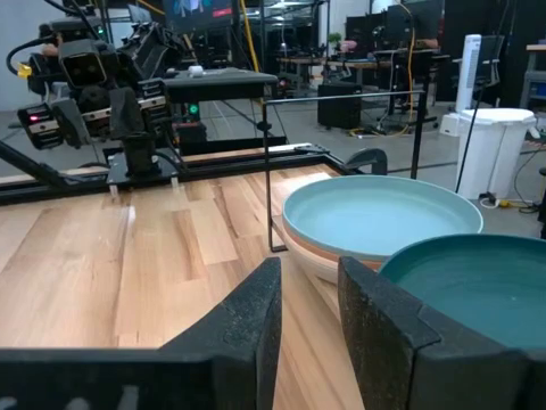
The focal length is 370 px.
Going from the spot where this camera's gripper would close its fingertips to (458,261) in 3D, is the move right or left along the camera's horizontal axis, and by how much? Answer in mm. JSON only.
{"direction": "right", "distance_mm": 122}

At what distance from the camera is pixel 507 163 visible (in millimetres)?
2443

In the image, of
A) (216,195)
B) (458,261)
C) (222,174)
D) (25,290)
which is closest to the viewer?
(458,261)

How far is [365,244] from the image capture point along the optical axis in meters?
0.378

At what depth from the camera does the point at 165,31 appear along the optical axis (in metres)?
0.789

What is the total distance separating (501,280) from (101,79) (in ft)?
1.640

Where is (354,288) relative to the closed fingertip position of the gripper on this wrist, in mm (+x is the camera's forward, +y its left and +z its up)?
(-21, -7, -1)

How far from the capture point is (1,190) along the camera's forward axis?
0.660 meters

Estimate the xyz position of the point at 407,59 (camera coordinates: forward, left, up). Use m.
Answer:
(3.954, -1.462, 1.570)

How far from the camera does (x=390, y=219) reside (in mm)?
416

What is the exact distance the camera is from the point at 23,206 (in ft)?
2.045

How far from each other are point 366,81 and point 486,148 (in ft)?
7.906

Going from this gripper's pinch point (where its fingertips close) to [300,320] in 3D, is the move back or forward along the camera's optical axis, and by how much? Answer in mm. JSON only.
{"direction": "forward", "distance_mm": 238}

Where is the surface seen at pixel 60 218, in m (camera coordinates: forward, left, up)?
(0.575, 0.330, -0.020)

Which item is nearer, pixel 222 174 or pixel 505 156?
pixel 222 174

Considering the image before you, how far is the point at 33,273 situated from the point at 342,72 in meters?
4.623

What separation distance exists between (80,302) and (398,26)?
172.70 inches

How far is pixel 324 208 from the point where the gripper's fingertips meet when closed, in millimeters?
327

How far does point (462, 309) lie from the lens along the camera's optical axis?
0.784ft

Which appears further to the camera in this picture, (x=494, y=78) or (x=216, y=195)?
(x=494, y=78)

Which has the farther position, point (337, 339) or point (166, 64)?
point (166, 64)

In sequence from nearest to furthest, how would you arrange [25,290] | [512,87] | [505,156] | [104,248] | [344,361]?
1. [344,361]
2. [25,290]
3. [104,248]
4. [505,156]
5. [512,87]

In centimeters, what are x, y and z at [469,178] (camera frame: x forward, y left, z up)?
(258.9, -139.9, 19.0)

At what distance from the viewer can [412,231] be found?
391mm

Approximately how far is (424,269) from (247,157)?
55.9 cm

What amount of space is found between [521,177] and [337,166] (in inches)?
105.72

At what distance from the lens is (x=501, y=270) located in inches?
10.16
